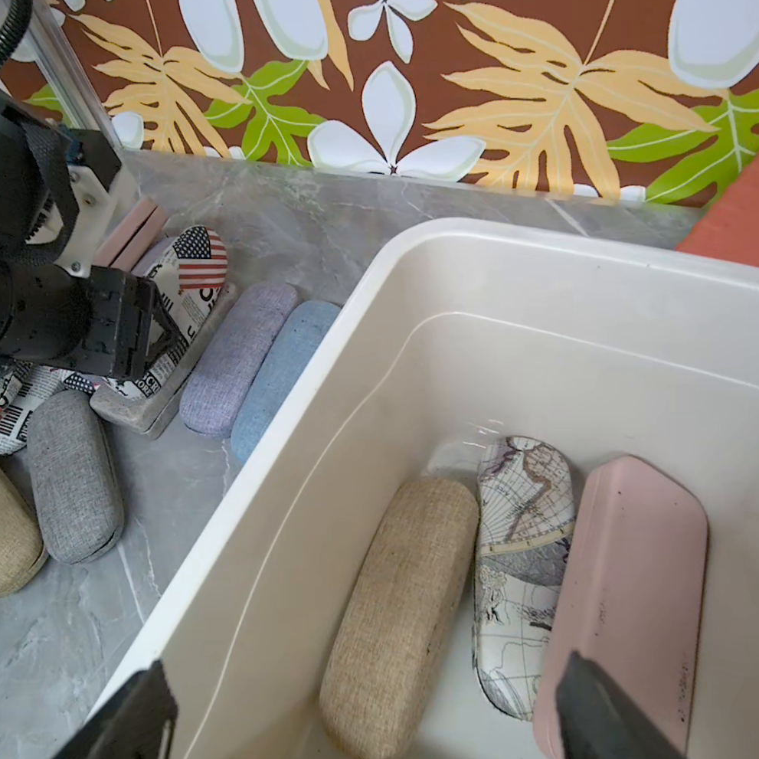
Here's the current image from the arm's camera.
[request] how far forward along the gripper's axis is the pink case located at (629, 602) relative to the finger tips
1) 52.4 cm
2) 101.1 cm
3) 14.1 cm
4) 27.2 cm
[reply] 3)
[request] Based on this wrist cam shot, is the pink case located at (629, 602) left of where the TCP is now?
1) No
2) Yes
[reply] 1)
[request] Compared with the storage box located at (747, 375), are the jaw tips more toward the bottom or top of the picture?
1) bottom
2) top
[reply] 1)
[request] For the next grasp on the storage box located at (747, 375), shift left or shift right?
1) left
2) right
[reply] 2)
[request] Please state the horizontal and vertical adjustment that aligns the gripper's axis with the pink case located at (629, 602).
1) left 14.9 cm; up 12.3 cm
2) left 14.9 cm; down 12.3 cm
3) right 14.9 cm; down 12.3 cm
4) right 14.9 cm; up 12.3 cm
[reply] 3)
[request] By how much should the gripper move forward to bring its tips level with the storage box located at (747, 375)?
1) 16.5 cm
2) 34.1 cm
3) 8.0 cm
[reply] 1)
